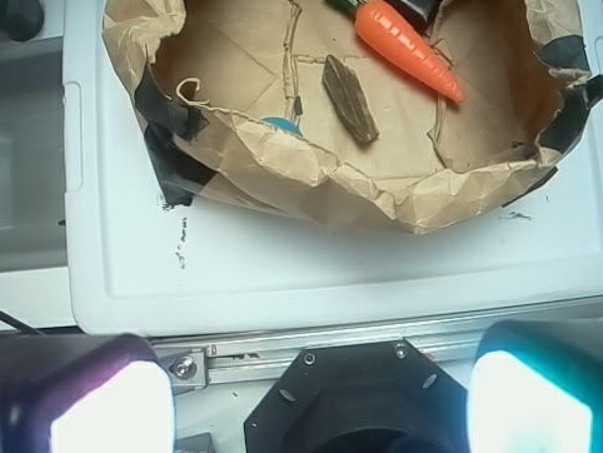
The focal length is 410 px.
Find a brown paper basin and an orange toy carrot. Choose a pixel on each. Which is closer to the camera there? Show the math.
Brown paper basin: at (304, 164), depth: about 18.9 cm
Orange toy carrot: at (410, 48), depth: about 28.3 cm
Compare the depths: 18.9 < 28.3
Closer: brown paper basin
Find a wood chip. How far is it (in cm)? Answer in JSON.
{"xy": [348, 98], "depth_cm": 29.0}
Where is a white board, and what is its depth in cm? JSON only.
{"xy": [340, 258], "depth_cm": 29.2}
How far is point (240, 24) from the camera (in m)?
0.308
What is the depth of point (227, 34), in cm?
30.8
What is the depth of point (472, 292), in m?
0.285
